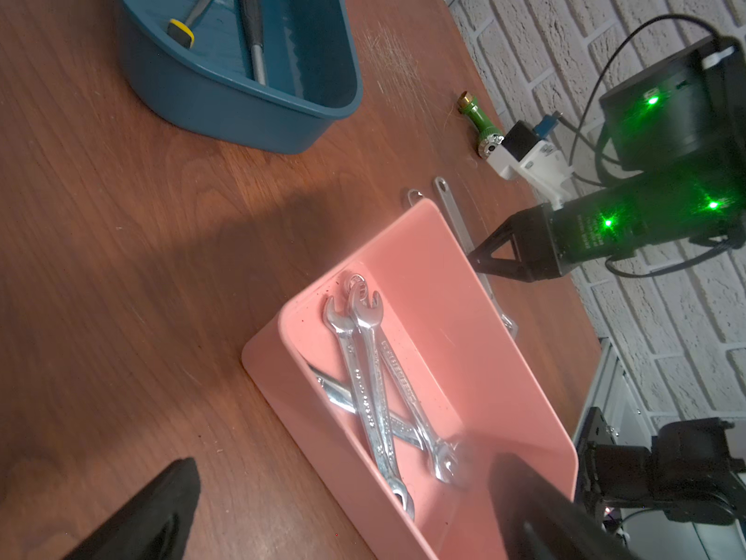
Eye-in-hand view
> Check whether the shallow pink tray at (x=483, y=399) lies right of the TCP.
Yes
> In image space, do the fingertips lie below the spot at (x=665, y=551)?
No
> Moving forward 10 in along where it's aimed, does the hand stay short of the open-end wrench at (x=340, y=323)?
No
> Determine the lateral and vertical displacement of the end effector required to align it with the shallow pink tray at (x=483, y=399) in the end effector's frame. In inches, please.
Right 4.7 in / down 4.9 in
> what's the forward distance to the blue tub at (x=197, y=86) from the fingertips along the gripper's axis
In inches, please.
5.8 in
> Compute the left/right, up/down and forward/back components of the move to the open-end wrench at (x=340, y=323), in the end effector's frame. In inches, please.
Left 0.3 in / down 1.9 in / forward 5.6 in
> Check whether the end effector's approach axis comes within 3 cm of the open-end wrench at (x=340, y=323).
No
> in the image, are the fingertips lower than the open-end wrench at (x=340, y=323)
Yes
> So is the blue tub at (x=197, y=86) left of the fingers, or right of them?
Left
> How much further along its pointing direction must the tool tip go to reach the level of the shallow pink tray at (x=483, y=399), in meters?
0.141 m
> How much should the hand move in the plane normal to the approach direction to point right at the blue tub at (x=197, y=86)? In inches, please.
Left 3.5 in / up 4.0 in
